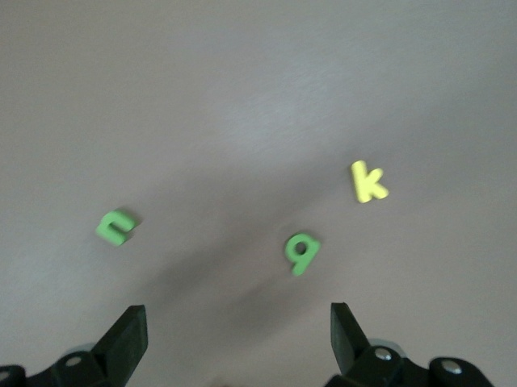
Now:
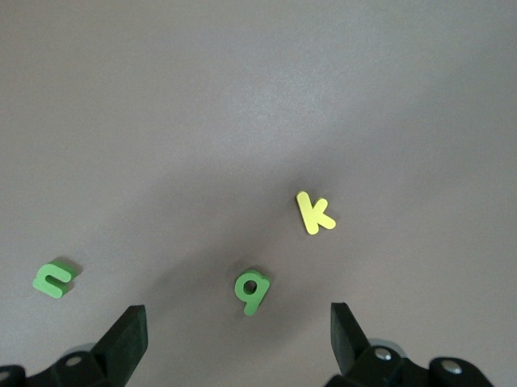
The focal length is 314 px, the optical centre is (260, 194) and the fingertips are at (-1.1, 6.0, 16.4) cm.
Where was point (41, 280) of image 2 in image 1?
[104, 227]
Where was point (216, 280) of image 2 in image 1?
[268, 241]
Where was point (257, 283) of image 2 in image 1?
[307, 245]
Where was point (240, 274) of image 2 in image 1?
[292, 236]
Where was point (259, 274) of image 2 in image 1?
[310, 237]
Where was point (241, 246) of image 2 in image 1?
[295, 209]
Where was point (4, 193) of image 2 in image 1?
[76, 140]
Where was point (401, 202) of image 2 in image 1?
[451, 178]
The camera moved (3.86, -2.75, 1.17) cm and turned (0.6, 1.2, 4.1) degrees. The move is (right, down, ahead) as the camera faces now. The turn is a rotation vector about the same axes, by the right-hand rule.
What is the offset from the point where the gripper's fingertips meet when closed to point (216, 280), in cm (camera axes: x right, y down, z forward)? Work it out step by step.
Match in image 1: (268, 241)
Lens distortion: small
Corrected for the turn = (268, 241) rotated by (-0.6, -1.2, -4.1) degrees = (265, 244)
Shift in x = 265 - 216 = 49 px
Pixels from centre = 265 - 260 = 5 px
Depth = (focal length · move right - pixels from centre · move ahead) / shift = (314 · 3.86 - 5 · 1.17) / 49 = (1212.04 - 5.85) / 49 = 1206.19 / 49 = 24.6 cm
Right of the camera = (x - centre x) · depth / focal length = (216 - 260) · 24.6 / 314 = -3.4 cm
Down from the camera = (y - centre y) · depth / focal length = (280 - 194) · 24.6 / 314 = 6.7 cm
From the fingertips = (right, down, depth) - fingertips = (-3.4, 6.7, 24.6) - (-1.1, 6.0, 16.4) = (-2.3, 0.7, 8.2) cm
Between the fingers? no
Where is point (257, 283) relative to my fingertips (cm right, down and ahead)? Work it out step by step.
Match in image 1: (307, 245)
Lens distortion: small
Corrected for the turn = (307, 245) rotated by (-0.6, -1.2, -4.1) degrees = (304, 245)
Shift in x = 304 - 257 = 47 px
Pixels from centre = 304 - 260 = 44 px
Depth = (focal length · move right - pixels from centre · move ahead) / shift = (314 · 3.86 - 44 · 1.17) / 47 = (1212.04 - 51.48) / 47 = 1160.56 / 47 = 24.7 cm
Right of the camera = (x - centre x) · depth / focal length = (257 - 260) · 24.7 / 314 = -0.2 cm
Down from the camera = (y - centre y) · depth / focal length = (283 - 194) · 24.7 / 314 = 7.0 cm
From the fingertips = (right, down, depth) - fingertips = (-0.2, 7.0, 24.7) - (-1.1, 6.0, 16.4) = (0.9, 1.0, 8.3) cm
Between the fingers? no
